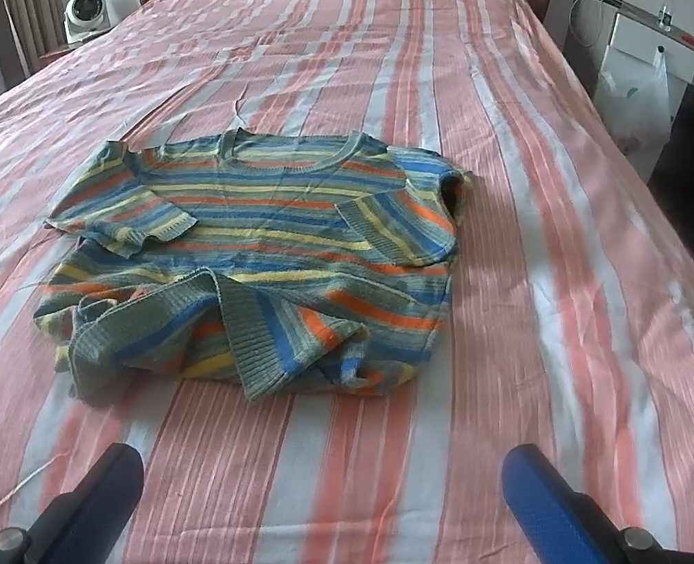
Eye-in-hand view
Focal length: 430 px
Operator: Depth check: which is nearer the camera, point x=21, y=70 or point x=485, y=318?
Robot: point x=485, y=318
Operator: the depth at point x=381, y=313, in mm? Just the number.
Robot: 317
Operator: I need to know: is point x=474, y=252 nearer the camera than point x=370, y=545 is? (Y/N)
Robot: N
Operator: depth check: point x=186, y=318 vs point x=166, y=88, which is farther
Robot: point x=166, y=88
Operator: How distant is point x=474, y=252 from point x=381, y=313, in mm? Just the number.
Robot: 133
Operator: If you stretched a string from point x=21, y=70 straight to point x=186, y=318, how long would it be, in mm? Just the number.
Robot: 2447
